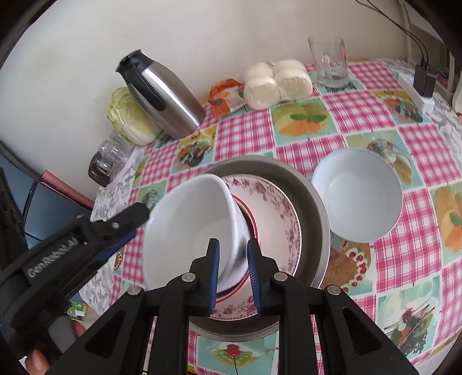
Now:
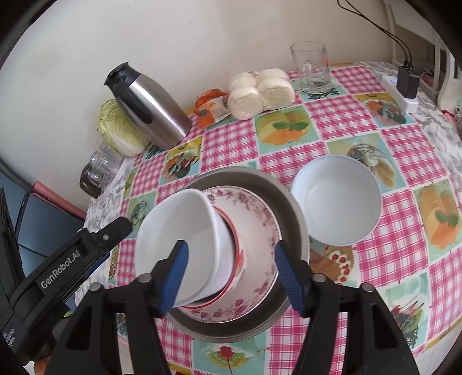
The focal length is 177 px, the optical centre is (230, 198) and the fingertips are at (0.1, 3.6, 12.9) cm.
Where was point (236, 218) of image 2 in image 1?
[253, 209]
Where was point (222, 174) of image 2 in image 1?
[238, 163]
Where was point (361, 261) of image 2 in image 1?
[378, 260]
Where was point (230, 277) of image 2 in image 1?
[247, 272]
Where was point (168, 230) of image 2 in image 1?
[179, 219]
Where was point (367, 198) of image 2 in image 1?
[387, 193]
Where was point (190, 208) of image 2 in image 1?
[206, 195]
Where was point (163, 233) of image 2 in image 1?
[174, 223]
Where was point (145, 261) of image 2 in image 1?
[153, 251]
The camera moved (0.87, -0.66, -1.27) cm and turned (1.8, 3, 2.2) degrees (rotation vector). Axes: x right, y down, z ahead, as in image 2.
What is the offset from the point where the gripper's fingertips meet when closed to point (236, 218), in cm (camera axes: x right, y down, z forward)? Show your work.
Match in image 1: (253, 209)
Lens distortion: small
Without the rotation = (253, 209) rotated by (-1.8, -3, -2.2) degrees = (244, 214)
Parallax in x = 244 - 236 = 8 px, too small to triangulate
Depth ≈ 24.6 cm
Right of the camera = (x - centre x) * depth / focal length = (236 - 230) * 24.6 / 177 = 0.8 cm
Down from the camera = (y - centre y) * depth / focal length = (218 - 198) * 24.6 / 177 = 2.8 cm
From the fingertips = (right, down, depth) - fingertips = (0.8, 2.8, 24.6) - (0.1, 3.6, 12.9) = (0.7, -0.8, 11.7) cm
Between the fingers? no
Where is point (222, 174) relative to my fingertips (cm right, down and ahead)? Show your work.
Match in image 1: (238, 163)
Lens distortion: small
Without the rotation = (238, 163) rotated by (-1.8, -3, -2.2) degrees = (227, 169)
Parallax in x = 227 - 222 = 5 px, too small to triangulate
Depth ≈ 25.7 cm
Right of the camera = (x - centre x) * depth / focal length = (222 - 230) * 25.7 / 177 = -1.2 cm
Down from the camera = (y - centre y) * depth / focal length = (174 - 198) * 25.7 / 177 = -3.5 cm
From the fingertips = (right, down, depth) - fingertips = (-1.2, -3.5, 25.7) - (0.1, 3.6, 12.9) = (-1.3, -7.1, 12.8) cm
Between the fingers? no
